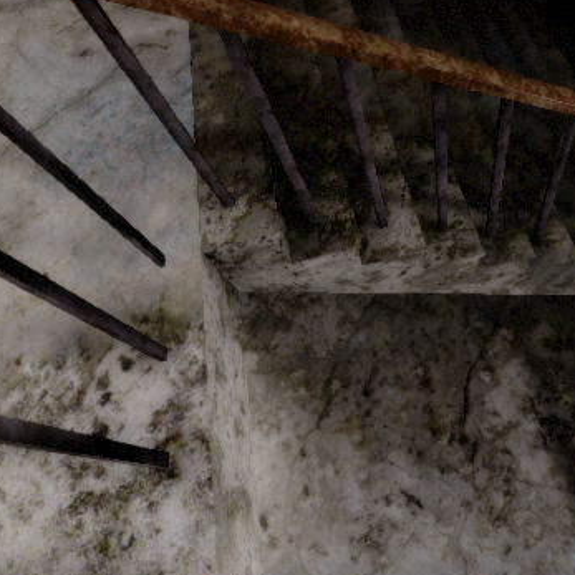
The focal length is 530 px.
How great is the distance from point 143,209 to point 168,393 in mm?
547

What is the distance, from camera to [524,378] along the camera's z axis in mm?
4390

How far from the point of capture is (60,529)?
52.0 inches

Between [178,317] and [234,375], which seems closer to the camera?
[178,317]

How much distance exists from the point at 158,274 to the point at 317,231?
1.57ft

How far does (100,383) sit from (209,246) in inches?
16.6

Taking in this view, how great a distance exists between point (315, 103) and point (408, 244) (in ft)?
2.02

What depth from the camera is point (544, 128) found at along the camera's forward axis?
2340 mm

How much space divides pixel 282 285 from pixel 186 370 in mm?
497

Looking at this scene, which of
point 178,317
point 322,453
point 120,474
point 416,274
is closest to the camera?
point 120,474

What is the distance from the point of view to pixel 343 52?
101 cm

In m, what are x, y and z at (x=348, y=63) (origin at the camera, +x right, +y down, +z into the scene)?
(0.13, -0.48, 1.07)

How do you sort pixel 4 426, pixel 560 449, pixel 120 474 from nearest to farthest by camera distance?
pixel 4 426, pixel 120 474, pixel 560 449

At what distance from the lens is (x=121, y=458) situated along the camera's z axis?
1127 millimetres

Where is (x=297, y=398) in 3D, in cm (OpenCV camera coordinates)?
(12, 93, 489)

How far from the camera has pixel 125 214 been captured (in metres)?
1.61

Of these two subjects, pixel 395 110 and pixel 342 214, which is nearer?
pixel 342 214

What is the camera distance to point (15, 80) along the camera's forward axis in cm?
198

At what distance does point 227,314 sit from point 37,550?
0.66m

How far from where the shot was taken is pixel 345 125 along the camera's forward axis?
6.39 ft

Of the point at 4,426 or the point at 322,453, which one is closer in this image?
the point at 4,426

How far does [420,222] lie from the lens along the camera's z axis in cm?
187

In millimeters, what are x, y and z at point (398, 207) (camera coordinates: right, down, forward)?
(382, -276, 1759)
